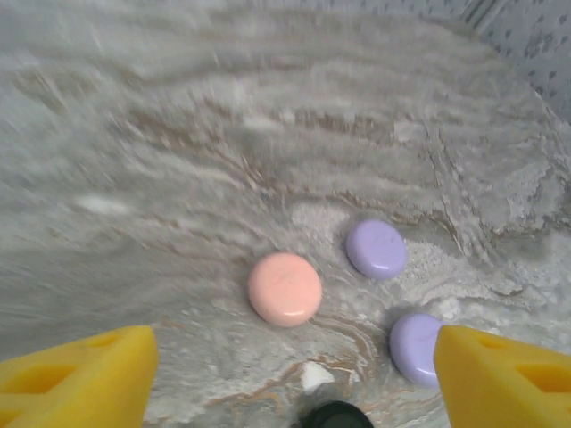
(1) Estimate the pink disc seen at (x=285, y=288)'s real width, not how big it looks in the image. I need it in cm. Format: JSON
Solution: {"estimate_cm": 4.8}
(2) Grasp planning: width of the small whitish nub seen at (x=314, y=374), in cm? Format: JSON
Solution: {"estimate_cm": 1.8}
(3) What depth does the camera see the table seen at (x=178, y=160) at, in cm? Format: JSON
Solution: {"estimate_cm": 27.5}
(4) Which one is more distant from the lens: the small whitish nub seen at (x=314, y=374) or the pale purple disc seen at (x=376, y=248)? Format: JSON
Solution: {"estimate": "pale purple disc"}
